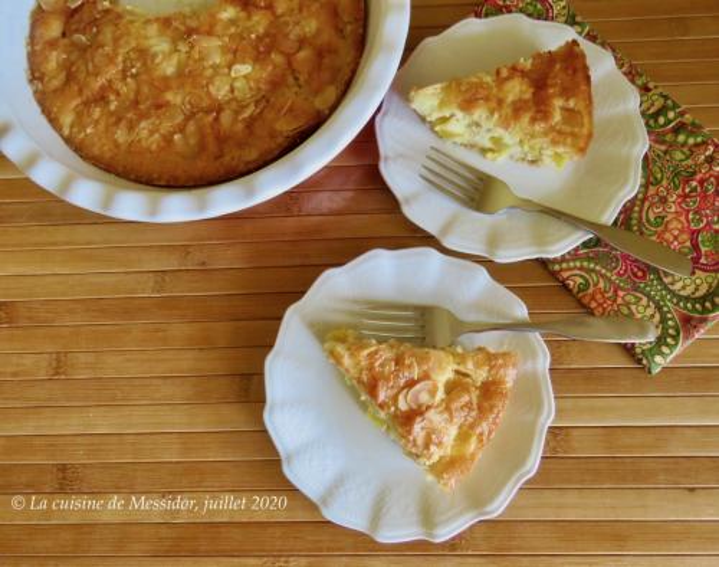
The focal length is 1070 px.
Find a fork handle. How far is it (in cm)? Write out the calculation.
Pixel: (577, 328)
Edge pixels: (460, 325), (656, 330)
Size in the image = √((656 - 460)² + (330 - 325)²) = 196 px
Actual size ≈ 12.2 cm
Depth = focal length · actual size / size in the image = 1070 · 12.2 / 196 = 66.6 cm
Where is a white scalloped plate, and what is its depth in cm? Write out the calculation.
Pixel: (365, 449)
Edge pixels: (386, 251), (409, 538)
Size in the image = √((409 - 386)² + (538 - 251)²) = 288 px
Actual size ≈ 17.8 cm
Depth = focal length · actual size / size in the image = 1070 · 17.8 / 288 = 66.1 cm
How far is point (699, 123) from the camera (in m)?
0.721
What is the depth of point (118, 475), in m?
0.682
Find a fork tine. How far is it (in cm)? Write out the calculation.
Pixel: (460, 164)
Edge pixels: (430, 147), (485, 179)
Size in the image = √((485 - 430)² + (179 - 147)²) = 64 px
Actual size ≈ 4.1 cm
Depth = focal length · actual size / size in the image = 1070 · 4.1 / 64 = 68.5 cm
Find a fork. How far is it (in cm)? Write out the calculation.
Pixel: (452, 325)
Edge pixels: (357, 317), (656, 331)
Size in the image = √((656 - 357)² + (331 - 317)²) = 299 px
Actual size ≈ 18.8 cm
Depth = focal length · actual size / size in the image = 1070 · 18.8 / 299 = 67.3 cm
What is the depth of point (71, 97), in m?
0.684
